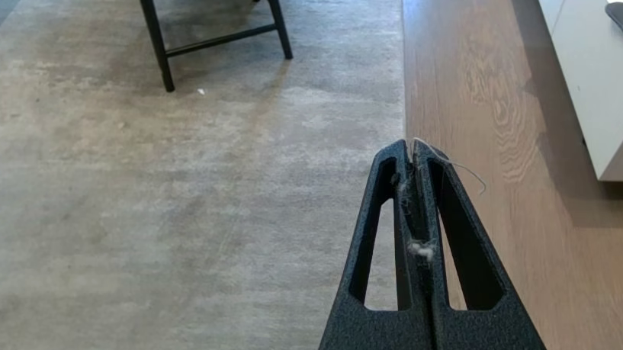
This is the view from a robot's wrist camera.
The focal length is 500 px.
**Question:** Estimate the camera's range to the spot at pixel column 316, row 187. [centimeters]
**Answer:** About 136.1 centimeters from the camera.

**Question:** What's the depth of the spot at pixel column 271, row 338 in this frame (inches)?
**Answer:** It's 43.9 inches away.

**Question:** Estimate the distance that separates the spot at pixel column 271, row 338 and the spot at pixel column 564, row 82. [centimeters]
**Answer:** Around 121.6 centimeters.

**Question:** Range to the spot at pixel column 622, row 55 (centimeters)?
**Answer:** About 106.2 centimeters from the camera.

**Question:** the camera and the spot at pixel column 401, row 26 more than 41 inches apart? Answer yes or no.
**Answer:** yes

